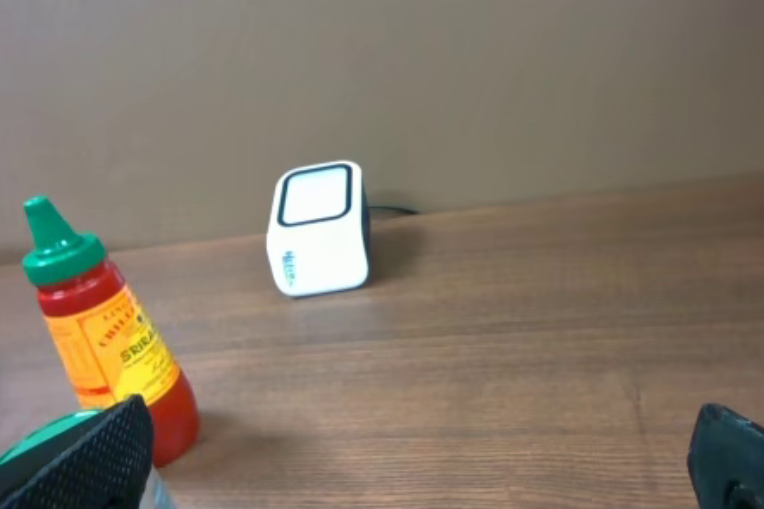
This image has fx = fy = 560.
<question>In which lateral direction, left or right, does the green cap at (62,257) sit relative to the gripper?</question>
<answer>Left.</answer>
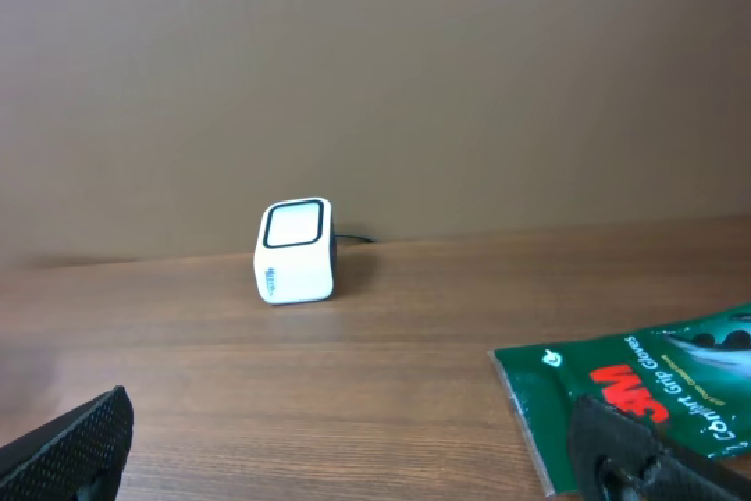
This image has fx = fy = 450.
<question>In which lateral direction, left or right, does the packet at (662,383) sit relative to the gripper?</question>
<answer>Right.</answer>
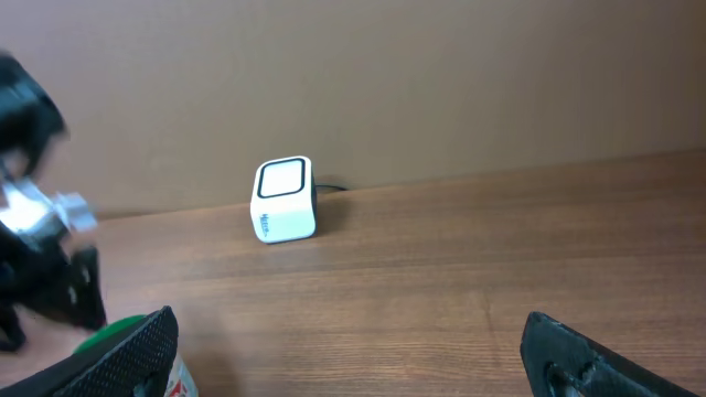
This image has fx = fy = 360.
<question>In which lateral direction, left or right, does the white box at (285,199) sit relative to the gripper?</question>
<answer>Left.</answer>
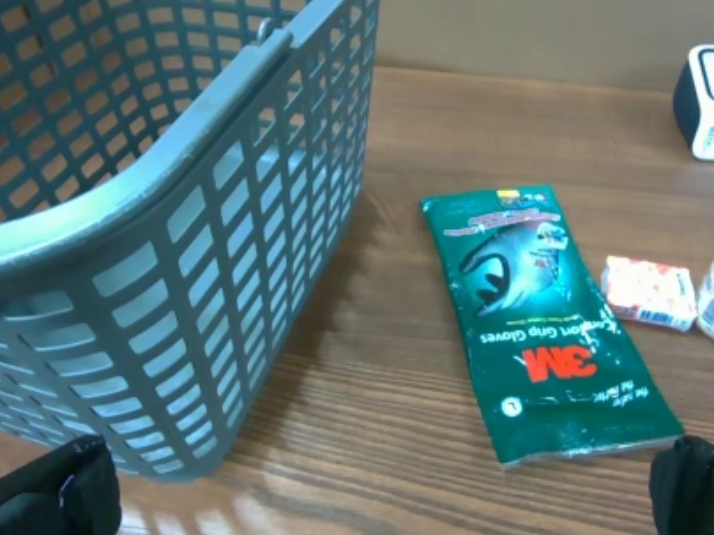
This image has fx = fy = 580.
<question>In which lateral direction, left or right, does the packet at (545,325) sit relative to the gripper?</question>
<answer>Right.</answer>
